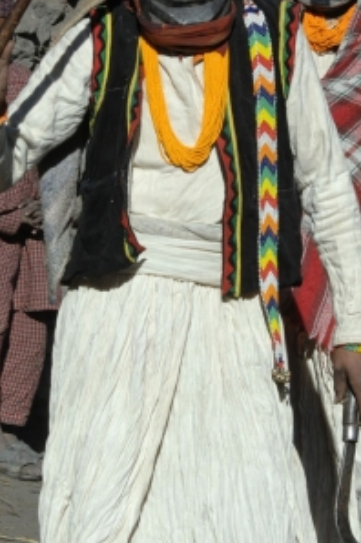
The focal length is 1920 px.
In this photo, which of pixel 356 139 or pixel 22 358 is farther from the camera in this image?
pixel 22 358

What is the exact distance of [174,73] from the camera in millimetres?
4548

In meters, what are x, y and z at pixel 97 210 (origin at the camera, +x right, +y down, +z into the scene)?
(-0.19, -0.14, 4.46)

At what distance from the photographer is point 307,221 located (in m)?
4.78

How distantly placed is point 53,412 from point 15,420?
9.69 feet

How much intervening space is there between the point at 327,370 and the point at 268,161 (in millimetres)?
1148

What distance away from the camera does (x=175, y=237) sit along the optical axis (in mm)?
4518

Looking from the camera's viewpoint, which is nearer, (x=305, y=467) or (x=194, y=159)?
(x=194, y=159)

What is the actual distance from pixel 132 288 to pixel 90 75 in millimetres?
509

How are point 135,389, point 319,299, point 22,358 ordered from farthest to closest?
point 22,358 → point 319,299 → point 135,389

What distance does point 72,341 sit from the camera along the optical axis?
14.9 feet

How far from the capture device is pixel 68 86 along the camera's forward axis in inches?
176

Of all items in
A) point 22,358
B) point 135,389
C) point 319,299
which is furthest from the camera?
point 22,358

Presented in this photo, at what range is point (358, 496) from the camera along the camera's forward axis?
5.59m

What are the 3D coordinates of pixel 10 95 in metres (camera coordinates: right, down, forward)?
(-0.65, -0.67, 7.36)

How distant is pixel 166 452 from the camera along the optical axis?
450 cm

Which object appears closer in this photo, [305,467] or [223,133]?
[223,133]

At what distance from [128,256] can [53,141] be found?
33cm

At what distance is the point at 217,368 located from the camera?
14.8 ft

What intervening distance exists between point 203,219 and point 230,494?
645 millimetres

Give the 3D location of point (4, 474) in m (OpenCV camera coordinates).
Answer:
(-0.68, 0.78, 7.45)

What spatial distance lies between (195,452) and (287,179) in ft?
2.25

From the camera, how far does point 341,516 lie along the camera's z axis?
4766 mm
